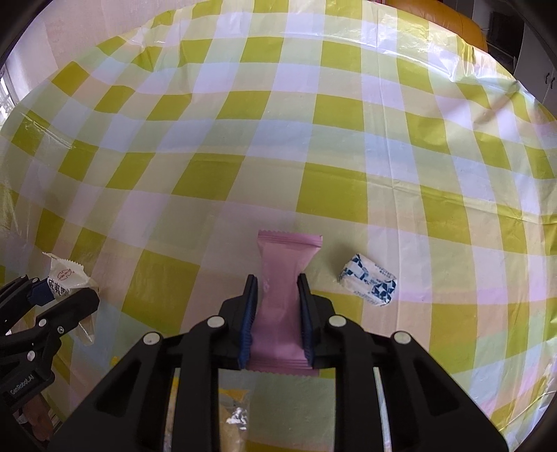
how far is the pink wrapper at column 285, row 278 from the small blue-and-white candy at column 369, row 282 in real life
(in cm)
5.4
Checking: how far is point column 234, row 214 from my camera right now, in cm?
16.3
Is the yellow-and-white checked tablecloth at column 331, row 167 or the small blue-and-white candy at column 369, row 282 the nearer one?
small blue-and-white candy
